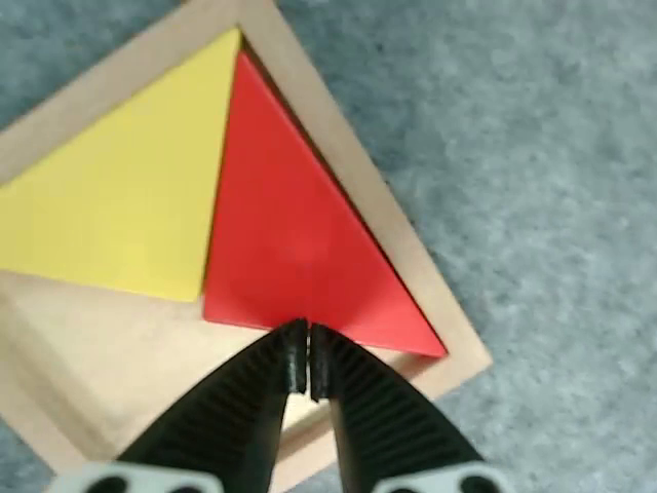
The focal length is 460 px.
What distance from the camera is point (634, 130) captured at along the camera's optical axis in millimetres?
133

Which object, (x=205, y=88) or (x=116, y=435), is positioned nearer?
(x=205, y=88)

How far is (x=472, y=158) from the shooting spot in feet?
0.426

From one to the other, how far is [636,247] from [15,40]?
0.179m

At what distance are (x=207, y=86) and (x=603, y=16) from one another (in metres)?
0.107

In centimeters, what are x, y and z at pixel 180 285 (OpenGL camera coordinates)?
(-4.1, -1.0, -11.9)

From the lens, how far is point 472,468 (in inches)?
3.00

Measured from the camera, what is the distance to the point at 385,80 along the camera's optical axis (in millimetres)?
123

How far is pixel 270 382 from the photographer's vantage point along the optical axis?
0.098 m

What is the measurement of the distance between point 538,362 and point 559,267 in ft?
0.100

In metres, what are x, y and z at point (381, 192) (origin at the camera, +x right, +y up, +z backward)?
(0.011, 0.014, -0.120)

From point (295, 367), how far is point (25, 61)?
10.1 cm

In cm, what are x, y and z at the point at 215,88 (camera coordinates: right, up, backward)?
(-3.0, 3.8, -11.1)

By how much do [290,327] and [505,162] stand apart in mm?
75

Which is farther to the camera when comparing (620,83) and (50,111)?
(620,83)

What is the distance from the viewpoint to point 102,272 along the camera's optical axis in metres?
0.117

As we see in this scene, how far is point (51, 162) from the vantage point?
4.37 inches

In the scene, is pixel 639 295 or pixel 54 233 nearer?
pixel 54 233

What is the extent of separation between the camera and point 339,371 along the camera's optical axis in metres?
0.104

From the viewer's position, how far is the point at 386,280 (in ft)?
0.414

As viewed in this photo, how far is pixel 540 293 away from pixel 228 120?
102 mm
